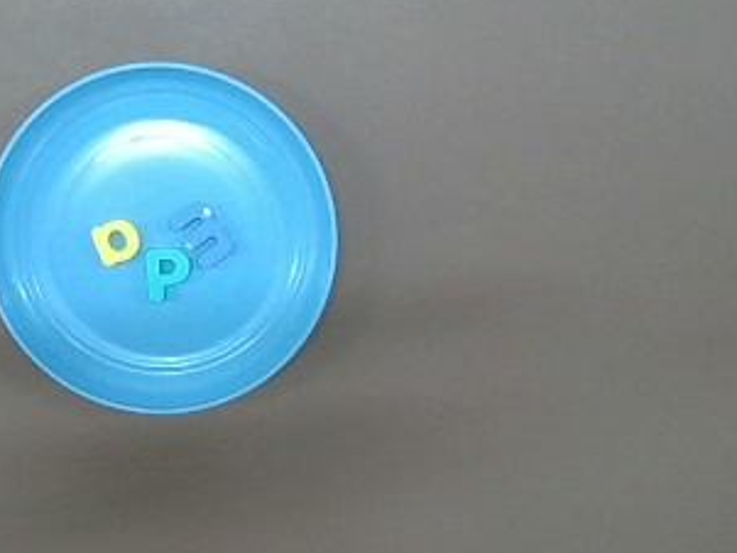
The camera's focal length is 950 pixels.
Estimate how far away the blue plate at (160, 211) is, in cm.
53.8
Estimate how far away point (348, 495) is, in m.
0.582
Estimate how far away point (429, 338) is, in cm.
57.0
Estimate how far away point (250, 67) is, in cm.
54.3
